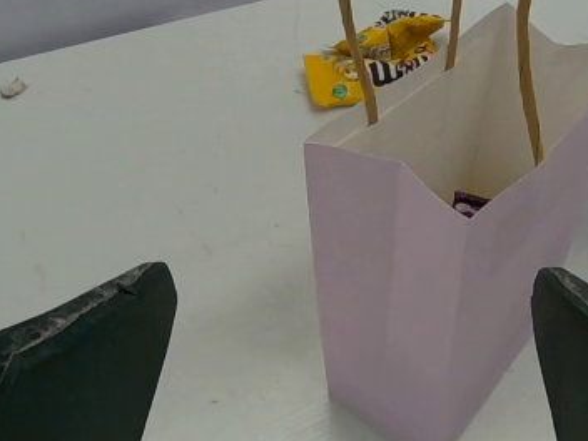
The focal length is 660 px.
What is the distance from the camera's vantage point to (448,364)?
0.294 metres

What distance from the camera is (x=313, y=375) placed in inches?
16.68

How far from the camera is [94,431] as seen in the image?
0.381 feet

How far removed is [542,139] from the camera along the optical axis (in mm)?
345

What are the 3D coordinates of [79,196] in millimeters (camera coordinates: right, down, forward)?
(-170, -20, 548)

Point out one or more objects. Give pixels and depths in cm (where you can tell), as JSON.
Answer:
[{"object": "paper bag", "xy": [436, 303], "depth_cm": 27.2}, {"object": "dark purple packet", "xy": [470, 202]}]

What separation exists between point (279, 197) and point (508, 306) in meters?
0.251

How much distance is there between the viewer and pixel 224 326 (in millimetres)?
454

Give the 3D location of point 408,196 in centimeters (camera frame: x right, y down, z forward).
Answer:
(4.4, -0.9, 24.9)

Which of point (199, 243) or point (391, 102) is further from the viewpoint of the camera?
point (199, 243)

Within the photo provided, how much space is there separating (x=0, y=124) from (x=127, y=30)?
6.99 inches

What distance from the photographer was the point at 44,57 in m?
0.681

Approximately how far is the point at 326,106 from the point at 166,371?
0.278 m

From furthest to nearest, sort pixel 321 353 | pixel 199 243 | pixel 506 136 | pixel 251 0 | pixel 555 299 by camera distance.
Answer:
pixel 251 0 → pixel 199 243 → pixel 321 353 → pixel 506 136 → pixel 555 299

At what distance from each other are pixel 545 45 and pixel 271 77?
1.177ft

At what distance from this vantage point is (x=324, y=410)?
0.407 m

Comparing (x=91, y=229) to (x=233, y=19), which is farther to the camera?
(x=233, y=19)

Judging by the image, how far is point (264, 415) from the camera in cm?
40.9
